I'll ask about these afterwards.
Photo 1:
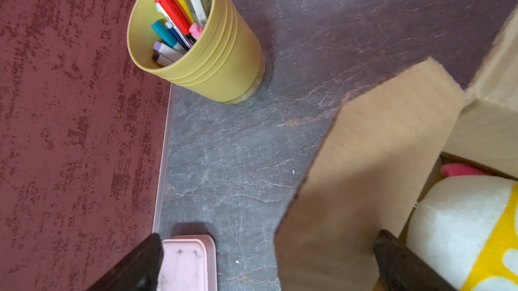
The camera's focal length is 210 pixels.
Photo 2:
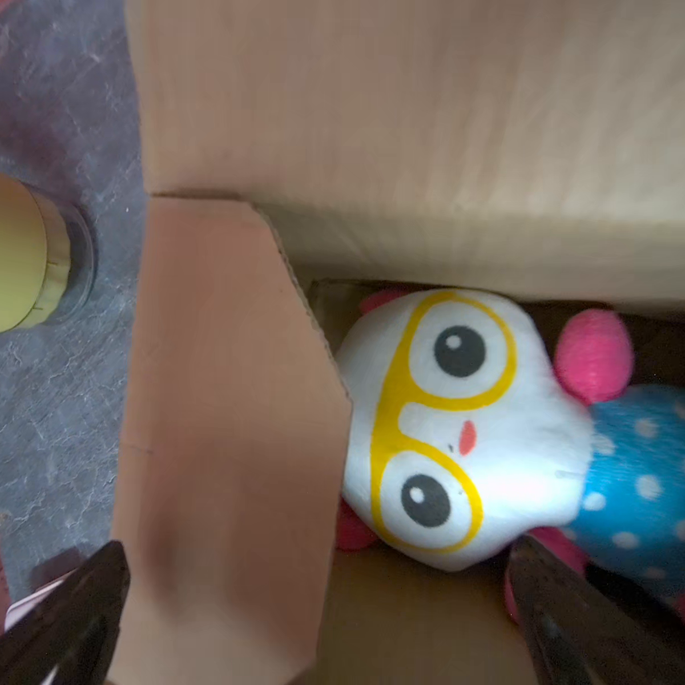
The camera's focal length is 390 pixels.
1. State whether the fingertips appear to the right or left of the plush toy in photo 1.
left
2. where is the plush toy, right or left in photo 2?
right
